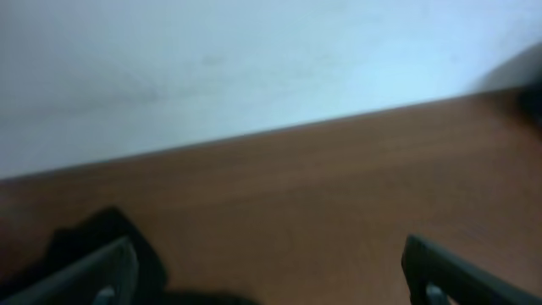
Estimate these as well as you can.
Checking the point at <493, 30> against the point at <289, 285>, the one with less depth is the point at <289, 285>.
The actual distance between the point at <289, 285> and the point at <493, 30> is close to 57 centimetres.
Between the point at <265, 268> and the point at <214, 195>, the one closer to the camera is the point at <265, 268>.
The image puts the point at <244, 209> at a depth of 45 centimetres.
